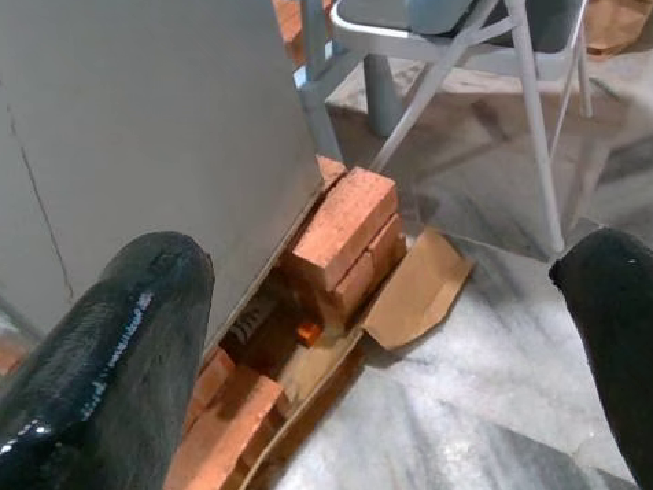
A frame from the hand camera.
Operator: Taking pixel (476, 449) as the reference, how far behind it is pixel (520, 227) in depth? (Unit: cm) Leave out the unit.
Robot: 23.4
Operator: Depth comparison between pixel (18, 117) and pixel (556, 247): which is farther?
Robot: pixel (556, 247)
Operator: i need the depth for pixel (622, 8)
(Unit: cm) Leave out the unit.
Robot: 128.7
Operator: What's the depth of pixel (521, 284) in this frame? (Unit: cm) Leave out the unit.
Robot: 99.2
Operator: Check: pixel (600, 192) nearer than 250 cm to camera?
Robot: yes
